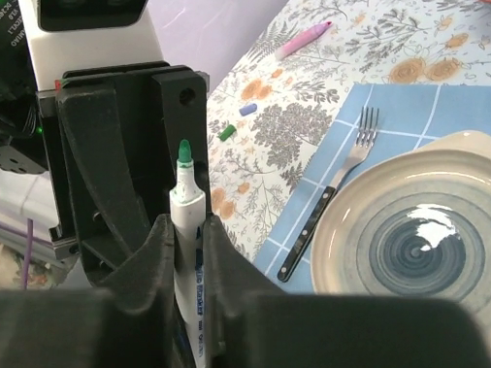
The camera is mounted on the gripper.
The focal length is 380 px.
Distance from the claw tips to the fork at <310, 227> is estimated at 29.1 cm.
